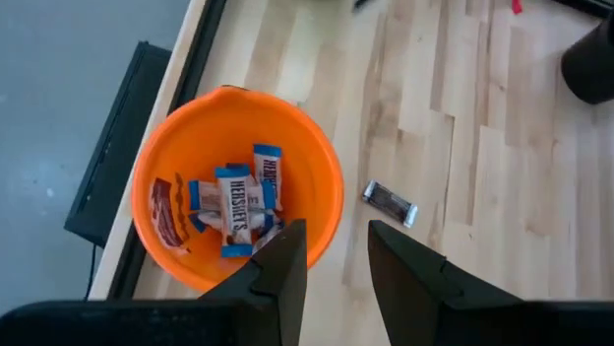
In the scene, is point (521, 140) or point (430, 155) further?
point (521, 140)

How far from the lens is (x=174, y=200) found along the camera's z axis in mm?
311

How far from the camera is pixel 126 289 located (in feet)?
1.100

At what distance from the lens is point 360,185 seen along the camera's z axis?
1.393ft

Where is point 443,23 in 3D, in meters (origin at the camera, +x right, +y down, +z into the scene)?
(0.220, -0.241, 0.513)

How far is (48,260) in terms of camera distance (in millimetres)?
1053

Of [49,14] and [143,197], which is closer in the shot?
[143,197]

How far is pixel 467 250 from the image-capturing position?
43.6 cm

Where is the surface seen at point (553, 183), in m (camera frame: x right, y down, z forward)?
(0.385, 0.017, 0.489)

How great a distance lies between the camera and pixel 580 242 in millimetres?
476

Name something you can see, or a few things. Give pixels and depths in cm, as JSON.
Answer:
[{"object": "blue-and-white bars", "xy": [238, 199], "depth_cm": 32.6}, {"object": "brown bar", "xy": [390, 202], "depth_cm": 41.9}, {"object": "orange bucket", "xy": [322, 174], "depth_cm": 29.8}]

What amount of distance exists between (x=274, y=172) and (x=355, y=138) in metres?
0.140

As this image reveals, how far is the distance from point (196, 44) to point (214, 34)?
30 millimetres

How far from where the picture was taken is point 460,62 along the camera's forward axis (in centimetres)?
50.3

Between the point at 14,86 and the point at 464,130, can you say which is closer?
the point at 464,130

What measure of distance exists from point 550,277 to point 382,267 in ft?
1.667

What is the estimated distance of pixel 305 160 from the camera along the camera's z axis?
1.048ft

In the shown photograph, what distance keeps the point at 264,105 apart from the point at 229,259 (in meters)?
0.161
